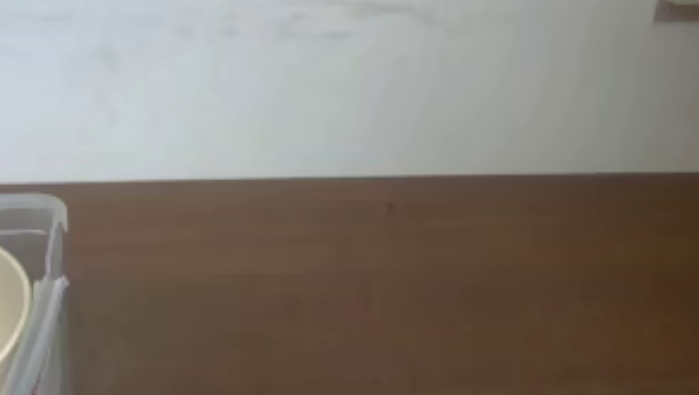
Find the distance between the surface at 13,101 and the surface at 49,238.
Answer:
31.4 centimeters.
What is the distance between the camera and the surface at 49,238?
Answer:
31.3 centimeters.
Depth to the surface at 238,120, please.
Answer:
61.1 centimeters.
